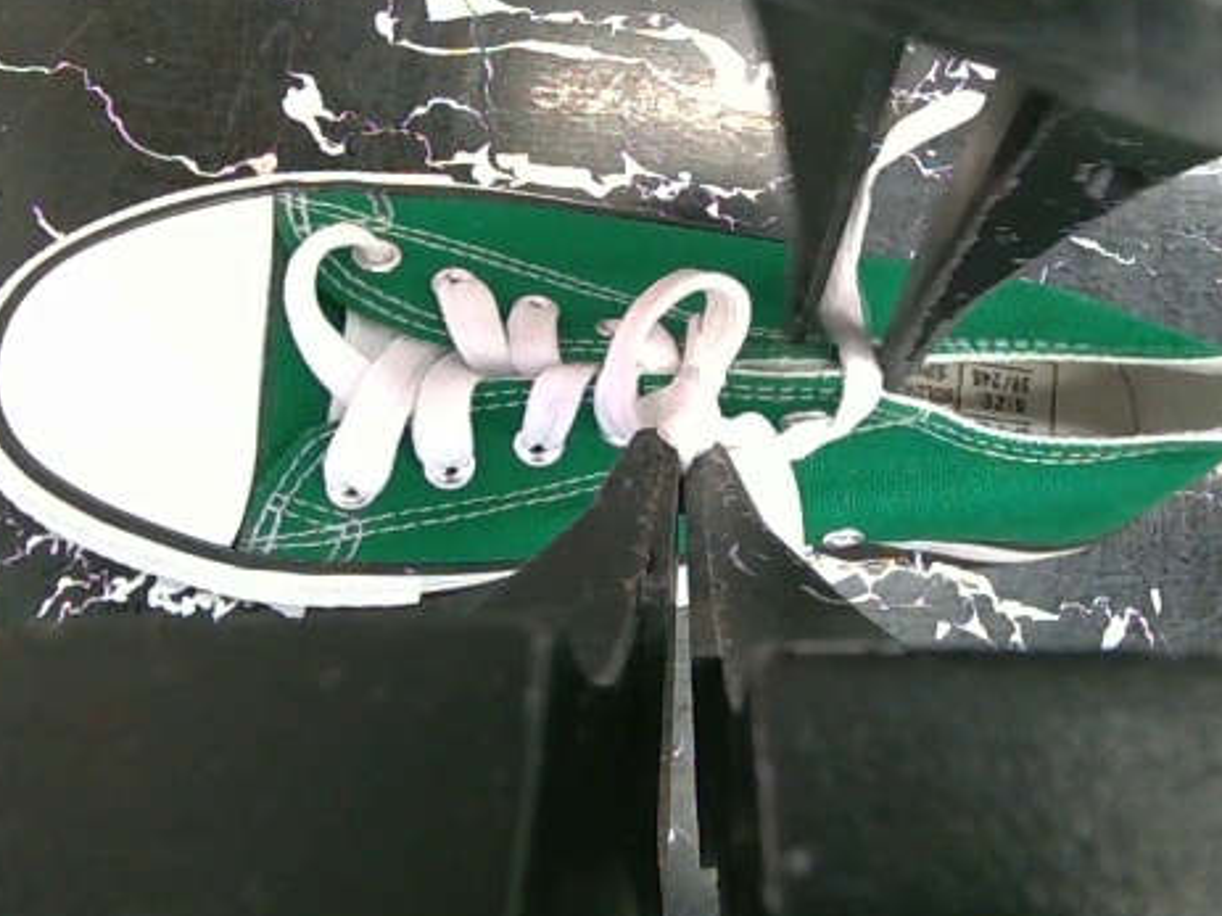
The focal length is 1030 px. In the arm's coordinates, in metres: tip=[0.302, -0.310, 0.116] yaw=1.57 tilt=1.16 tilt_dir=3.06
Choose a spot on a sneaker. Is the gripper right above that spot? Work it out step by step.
Sneaker: at (518, 418)
Going straight down, the gripper lands at: (690, 464)
Error right in the image ≈ -0.024 m
Error up in the image ≈ 0.016 m
Image right, in the arm's axes = (cos(yaw), sin(yaw)) = (cos(1.57), sin(1.57)) = (0.001, 1.000)
Image up, in the arm's axes = (-sin(yaw), cos(yaw)) = (-1.000, 0.001)
Move = error right × image right + error up × image up = -0.024 × (0.001, 1.000) + 0.016 × (-1.000, 0.001) = (-0.016, -0.024) m
Target = tip + move = (0.302, -0.310) + (-0.016, -0.024) = (0.286, -0.334) m
Distance to move = √((-0.016)² + (-0.024)²) = 0.029 m
Lined up (within 0.02 m)? 0.029 ≥ 0.02, so no
